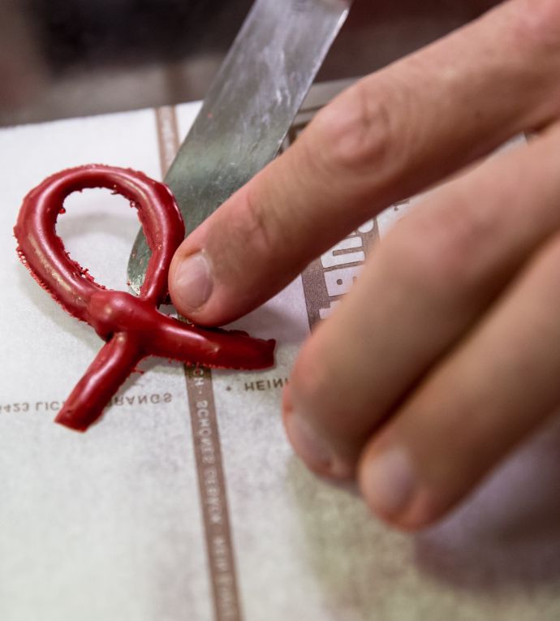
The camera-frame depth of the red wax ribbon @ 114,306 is 8.9 inches.
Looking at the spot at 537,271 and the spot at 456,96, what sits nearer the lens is the spot at 537,271.
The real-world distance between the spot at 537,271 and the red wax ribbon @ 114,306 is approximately 3.5 inches.
